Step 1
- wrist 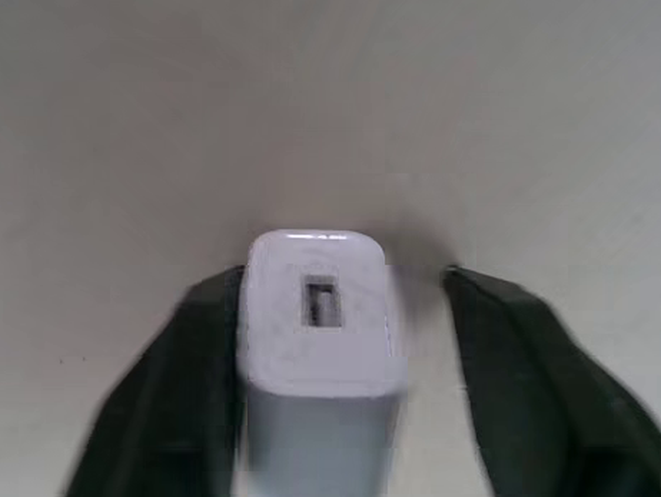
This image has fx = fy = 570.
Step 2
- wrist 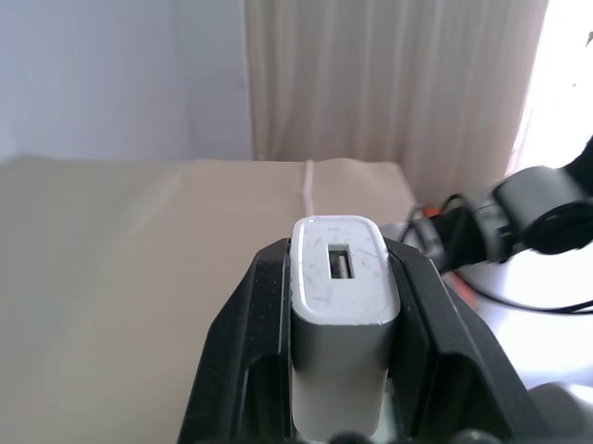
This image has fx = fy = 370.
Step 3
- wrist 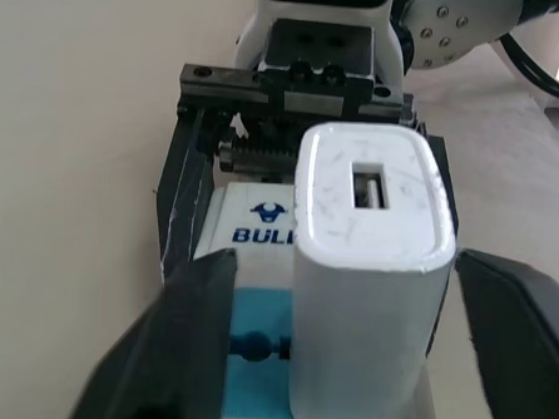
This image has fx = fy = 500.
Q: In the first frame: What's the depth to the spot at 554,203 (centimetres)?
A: 9.7
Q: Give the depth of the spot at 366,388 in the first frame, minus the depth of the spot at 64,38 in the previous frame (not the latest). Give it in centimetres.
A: -74.8
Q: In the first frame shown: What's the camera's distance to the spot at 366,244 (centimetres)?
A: 9.5
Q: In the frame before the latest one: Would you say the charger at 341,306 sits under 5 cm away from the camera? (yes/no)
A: No
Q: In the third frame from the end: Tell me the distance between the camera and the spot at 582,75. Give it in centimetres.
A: 8.5
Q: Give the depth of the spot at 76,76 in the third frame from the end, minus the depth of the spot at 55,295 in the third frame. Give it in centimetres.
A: -8.3
